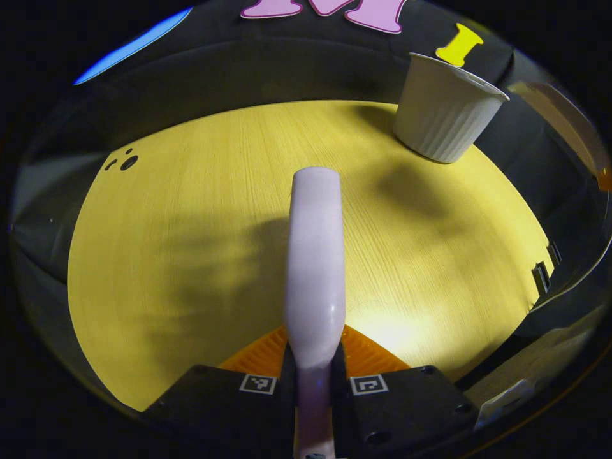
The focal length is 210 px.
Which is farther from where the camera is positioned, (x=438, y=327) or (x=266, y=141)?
(x=266, y=141)

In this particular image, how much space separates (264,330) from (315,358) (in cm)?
8.5

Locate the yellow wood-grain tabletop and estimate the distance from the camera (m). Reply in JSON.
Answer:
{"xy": [191, 255], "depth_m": 0.192}

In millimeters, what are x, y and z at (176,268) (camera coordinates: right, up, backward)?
(-139, -47, -183)

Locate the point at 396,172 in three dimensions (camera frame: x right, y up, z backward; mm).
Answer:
(131, 94, -264)

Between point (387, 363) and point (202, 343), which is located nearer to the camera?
point (387, 363)

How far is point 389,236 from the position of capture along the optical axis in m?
0.22

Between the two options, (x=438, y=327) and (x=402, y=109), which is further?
(x=402, y=109)

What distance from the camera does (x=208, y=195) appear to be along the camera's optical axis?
0.757ft

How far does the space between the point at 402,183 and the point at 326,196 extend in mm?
178

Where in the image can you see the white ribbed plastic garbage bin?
(445, 108)

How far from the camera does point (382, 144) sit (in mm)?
297

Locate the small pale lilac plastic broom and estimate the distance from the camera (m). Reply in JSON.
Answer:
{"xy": [315, 255], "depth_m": 0.112}

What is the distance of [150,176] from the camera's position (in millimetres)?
247

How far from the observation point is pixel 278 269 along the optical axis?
190 mm

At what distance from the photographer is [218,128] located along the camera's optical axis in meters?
0.30

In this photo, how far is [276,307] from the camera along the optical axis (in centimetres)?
17.3

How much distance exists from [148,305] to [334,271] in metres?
0.21

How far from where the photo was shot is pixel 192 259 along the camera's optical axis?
190 mm

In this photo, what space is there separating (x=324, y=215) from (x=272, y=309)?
0.371 ft
